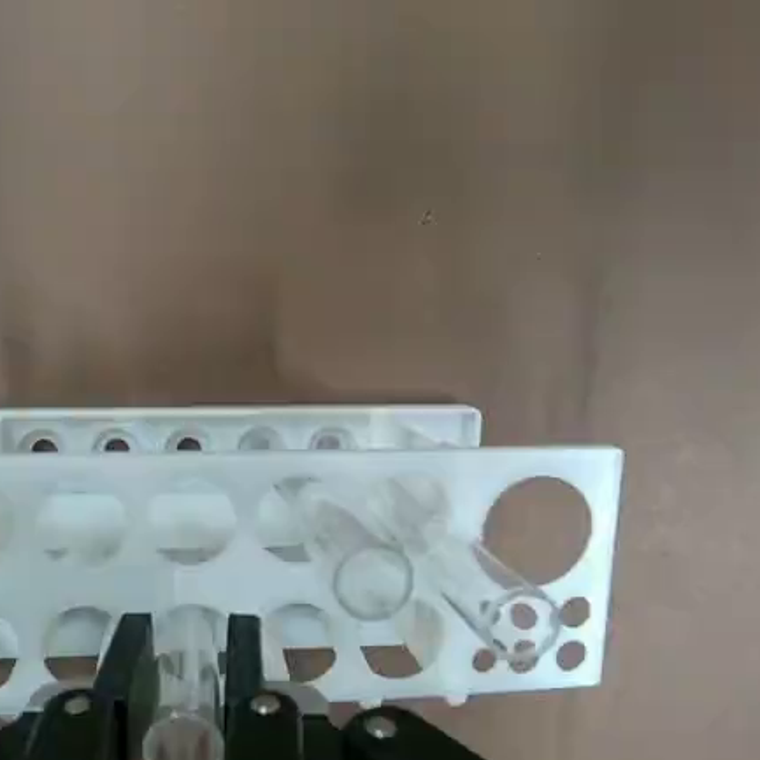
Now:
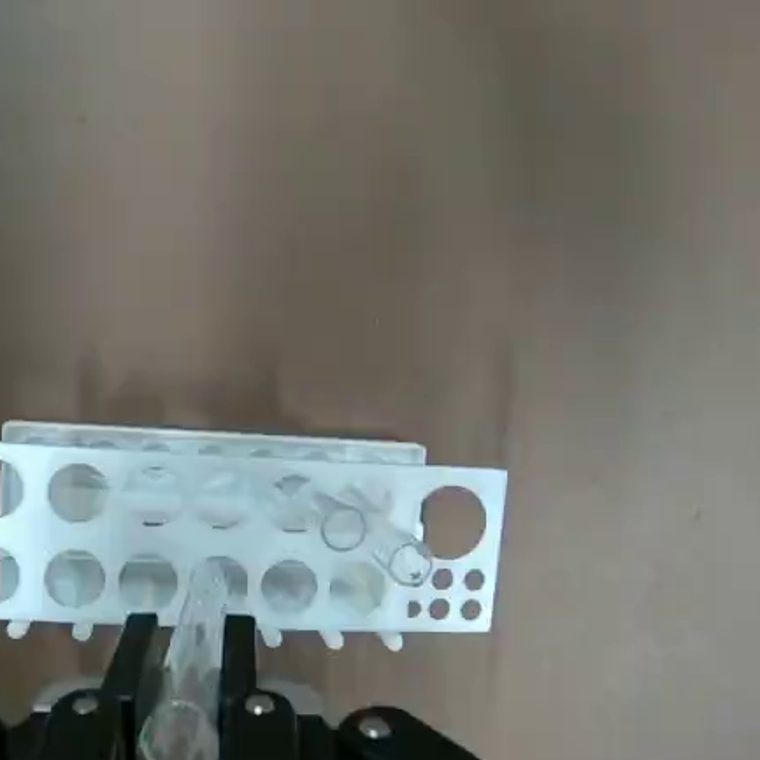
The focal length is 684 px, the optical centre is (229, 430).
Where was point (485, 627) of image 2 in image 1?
[592, 679]
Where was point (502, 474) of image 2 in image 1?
[613, 455]
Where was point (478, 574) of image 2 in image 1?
[580, 604]
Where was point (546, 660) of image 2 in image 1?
[644, 676]
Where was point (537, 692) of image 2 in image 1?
[633, 716]
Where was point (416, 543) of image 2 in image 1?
[486, 565]
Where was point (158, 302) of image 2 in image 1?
[102, 232]
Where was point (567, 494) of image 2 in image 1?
[671, 460]
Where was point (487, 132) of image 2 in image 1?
out of view
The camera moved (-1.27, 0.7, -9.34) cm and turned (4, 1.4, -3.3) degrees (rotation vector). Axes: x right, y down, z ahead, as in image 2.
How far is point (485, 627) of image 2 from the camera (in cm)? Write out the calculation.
In image 1: (592, 679)
Lens distortion: small
Without the rotation = (592, 679) rotated by (-4, -1.4, 3.3) degrees = (565, 752)
Parallax in y = 752 − 627 = 125 px
Pixels from centre = 752 − 430 = 322 px
Depth = (focal length × move down − pixels from centre × move ahead) / parallax = (684 × 0.7 − 322 × (-9.34)) / 125 = (478.8 − (-3007.48)) / 125 = 3486.28 / 125 = 27.9 cm
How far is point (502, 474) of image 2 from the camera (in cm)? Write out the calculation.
In image 1: (613, 455)
Lens distortion: small
Without the rotation = (613, 455) rotated by (-4, -1.4, 3.3) degrees = (590, 524)
Parallax in x = 590 − 502 = 88 px
Pixels from centre = 590 − 229 = 361 px
Depth = (focal length × move right − pixels from centre × move ahead) / parallax = (684 × (-1.27) − 361 × (-9.34)) / 88 = (-868.68 − (-3371.74)) / 88 = 2503.06 / 88 = 28.4 cm
